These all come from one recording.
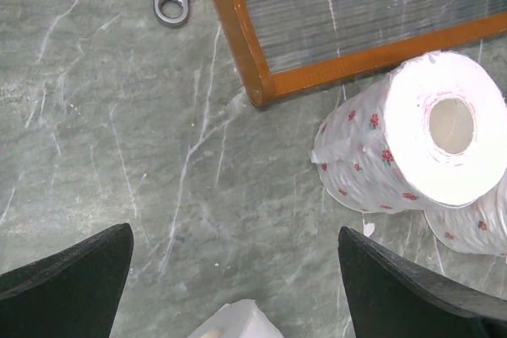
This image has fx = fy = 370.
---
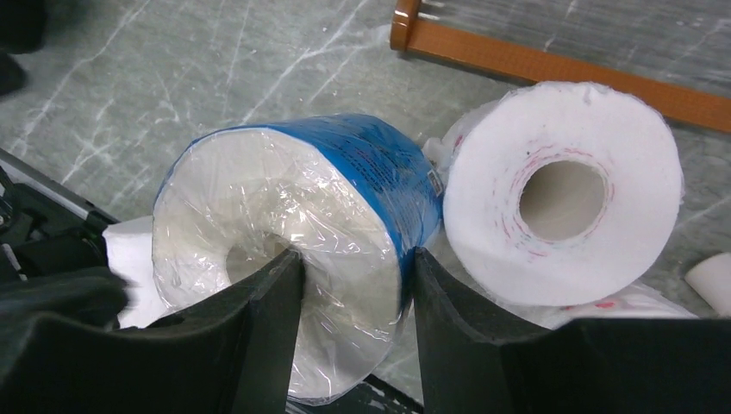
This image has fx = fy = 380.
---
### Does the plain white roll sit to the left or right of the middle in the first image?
right

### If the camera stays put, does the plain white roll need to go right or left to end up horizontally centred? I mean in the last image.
left

